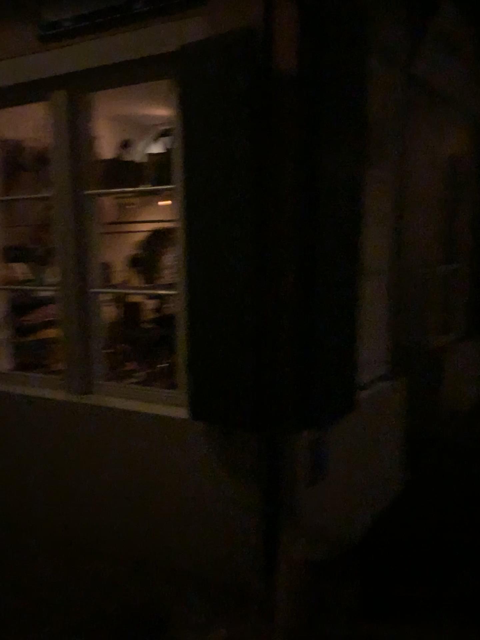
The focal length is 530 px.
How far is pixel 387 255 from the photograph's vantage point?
3.12 meters

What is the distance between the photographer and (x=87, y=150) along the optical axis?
259 centimetres

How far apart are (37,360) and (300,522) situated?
180 centimetres

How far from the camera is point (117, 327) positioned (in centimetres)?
288

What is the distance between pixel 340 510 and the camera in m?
2.48

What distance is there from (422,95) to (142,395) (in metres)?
2.47

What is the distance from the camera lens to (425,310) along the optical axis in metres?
3.79

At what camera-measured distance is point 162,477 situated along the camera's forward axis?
8.14 ft

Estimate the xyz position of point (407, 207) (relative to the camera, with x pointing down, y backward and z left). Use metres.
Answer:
(-0.70, -3.56, -1.13)

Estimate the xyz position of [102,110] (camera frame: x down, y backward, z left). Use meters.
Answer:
(-1.58, -4.16, 1.06)

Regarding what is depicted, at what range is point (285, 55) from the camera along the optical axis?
201cm

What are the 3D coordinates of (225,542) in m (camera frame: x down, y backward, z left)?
(1.02, -2.37, 0.06)

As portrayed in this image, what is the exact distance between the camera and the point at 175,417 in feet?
7.91

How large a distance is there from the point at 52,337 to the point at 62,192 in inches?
35.7

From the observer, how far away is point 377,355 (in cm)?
303

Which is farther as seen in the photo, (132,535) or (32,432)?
(32,432)

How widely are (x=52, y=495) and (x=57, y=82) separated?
6.82 ft

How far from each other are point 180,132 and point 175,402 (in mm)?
1196

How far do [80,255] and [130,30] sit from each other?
104 centimetres
